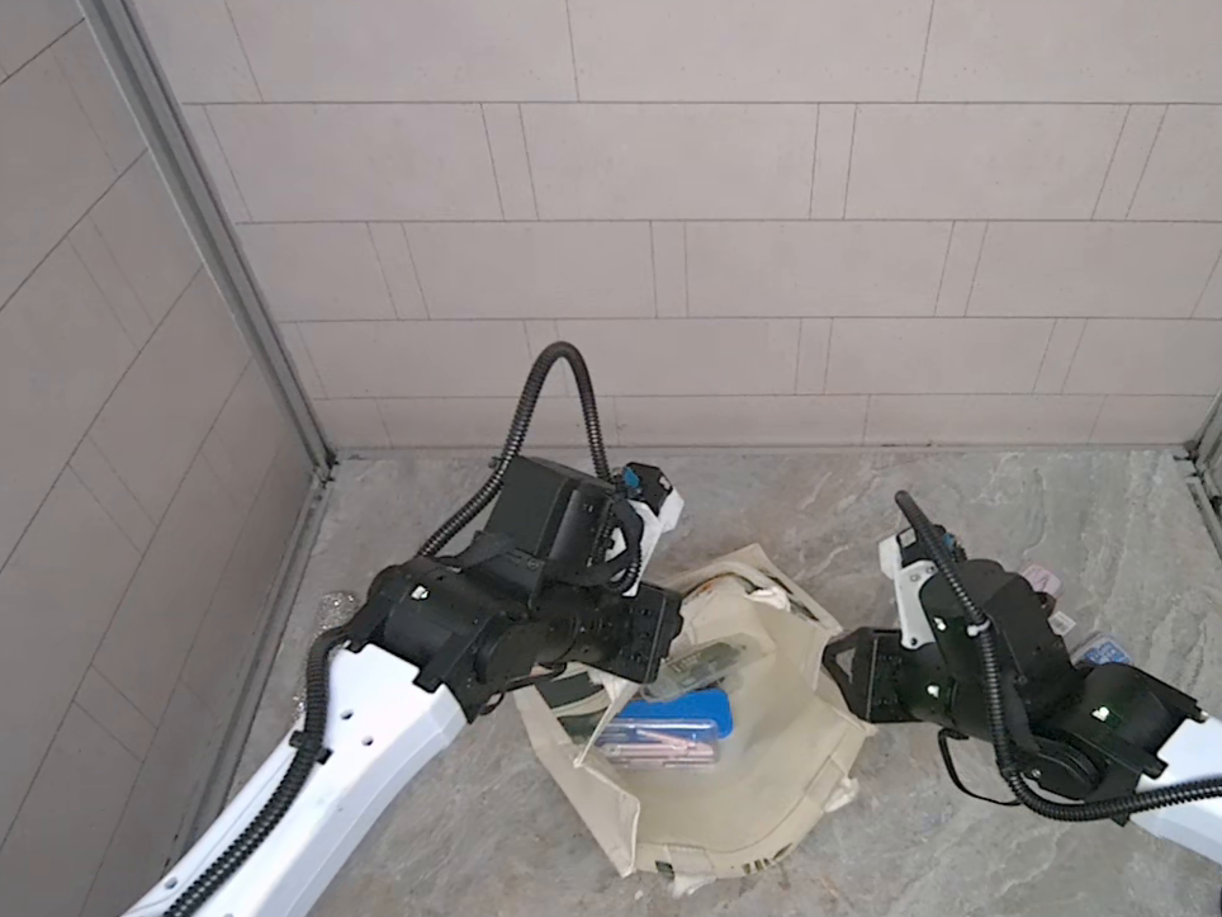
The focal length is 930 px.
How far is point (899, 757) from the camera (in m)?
0.942
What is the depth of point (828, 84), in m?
0.890
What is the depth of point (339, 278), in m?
1.048
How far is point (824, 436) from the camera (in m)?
1.235
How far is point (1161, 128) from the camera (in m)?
0.926
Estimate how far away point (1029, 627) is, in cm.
54.5
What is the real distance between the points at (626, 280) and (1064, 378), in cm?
55.6
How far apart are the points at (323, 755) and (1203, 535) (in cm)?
103.7
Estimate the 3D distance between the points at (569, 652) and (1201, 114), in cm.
81.2
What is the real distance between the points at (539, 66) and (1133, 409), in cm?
82.3
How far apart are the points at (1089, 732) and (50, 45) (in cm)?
94.1
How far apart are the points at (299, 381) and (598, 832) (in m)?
0.707
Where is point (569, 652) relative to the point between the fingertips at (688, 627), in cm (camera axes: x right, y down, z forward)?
-7.0, 0.2, -13.6
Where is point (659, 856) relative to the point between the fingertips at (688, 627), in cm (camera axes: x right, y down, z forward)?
-2.4, 18.6, 1.9
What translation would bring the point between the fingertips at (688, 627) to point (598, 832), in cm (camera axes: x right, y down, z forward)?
-7.5, 17.2, 3.5
